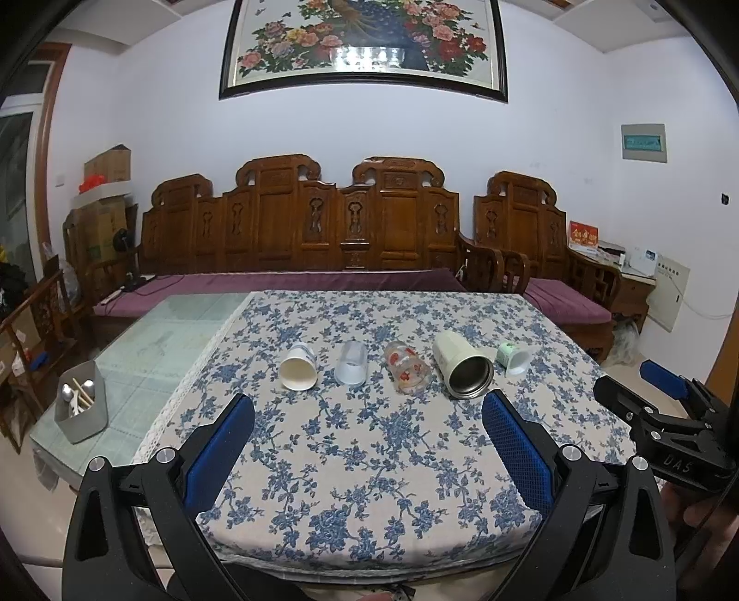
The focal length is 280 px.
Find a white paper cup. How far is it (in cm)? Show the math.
Pixel: (299, 368)
Opposite edges: (279, 366), (317, 366)
Apparent size = 317 - 279 = 38 px
True size: about 6.8 cm
Depth = focal length * true size / apparent size = 280 * 6.8 / 38 = 50.1 cm
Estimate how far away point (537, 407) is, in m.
0.451
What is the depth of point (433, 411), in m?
0.461
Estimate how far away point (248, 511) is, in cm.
27.3
